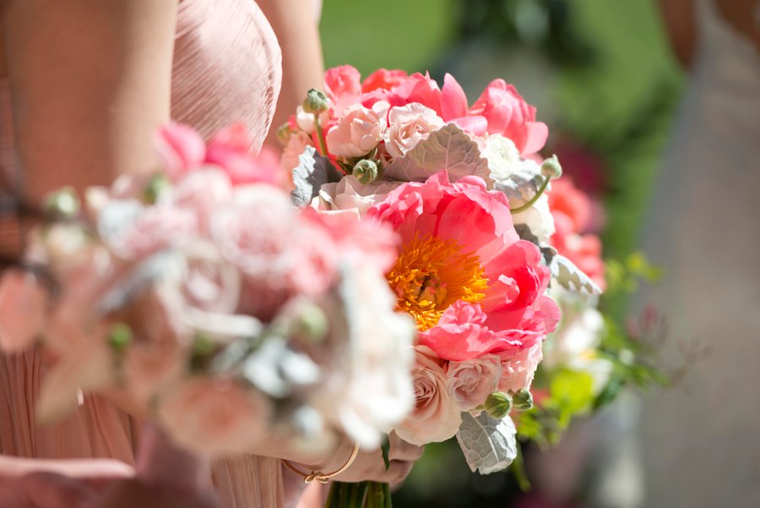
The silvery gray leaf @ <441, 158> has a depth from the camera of 92cm.
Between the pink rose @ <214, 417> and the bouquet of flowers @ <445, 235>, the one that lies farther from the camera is the bouquet of flowers.
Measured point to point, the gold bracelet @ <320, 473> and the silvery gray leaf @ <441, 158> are 23cm apart.
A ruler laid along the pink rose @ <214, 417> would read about 5cm.
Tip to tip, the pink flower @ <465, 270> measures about 12cm.
